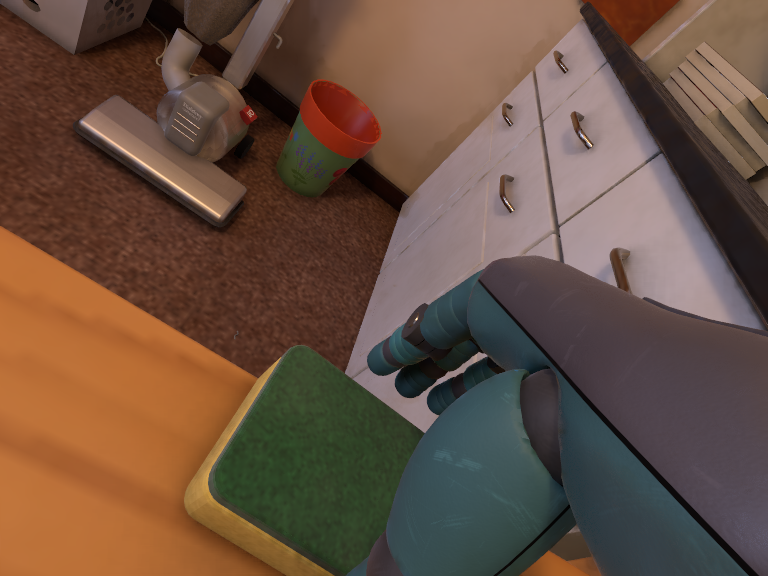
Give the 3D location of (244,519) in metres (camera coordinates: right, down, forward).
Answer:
(-0.044, 0.072, 0.142)

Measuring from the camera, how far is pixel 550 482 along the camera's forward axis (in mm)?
74

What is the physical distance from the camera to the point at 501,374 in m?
0.088

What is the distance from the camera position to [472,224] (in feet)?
2.980

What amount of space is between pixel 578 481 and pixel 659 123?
2.014 feet

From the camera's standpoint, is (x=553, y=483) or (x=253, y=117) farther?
(x=253, y=117)

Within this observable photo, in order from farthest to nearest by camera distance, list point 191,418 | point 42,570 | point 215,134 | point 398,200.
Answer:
point 398,200 → point 215,134 → point 191,418 → point 42,570

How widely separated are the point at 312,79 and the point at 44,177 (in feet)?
2.750

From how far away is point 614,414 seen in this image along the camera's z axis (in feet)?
0.205

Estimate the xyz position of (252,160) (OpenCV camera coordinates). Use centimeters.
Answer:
(-39.4, -38.2, 136.1)

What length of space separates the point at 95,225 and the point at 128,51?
2.136 feet

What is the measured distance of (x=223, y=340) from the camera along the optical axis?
0.985 metres

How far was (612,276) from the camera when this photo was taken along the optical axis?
0.487 meters

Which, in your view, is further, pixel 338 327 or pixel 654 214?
pixel 338 327

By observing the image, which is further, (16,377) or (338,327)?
(338,327)

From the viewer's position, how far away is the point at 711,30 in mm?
1089

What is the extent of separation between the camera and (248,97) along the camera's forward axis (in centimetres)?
152.1

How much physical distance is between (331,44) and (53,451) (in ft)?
4.856

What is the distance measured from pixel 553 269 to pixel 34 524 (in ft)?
0.523

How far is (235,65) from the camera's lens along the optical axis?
1.125 meters

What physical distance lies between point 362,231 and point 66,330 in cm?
136.0

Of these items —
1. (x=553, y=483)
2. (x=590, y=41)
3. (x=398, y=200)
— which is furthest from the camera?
(x=398, y=200)

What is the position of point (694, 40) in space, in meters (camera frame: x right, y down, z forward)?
(0.758, -0.604, 1.108)
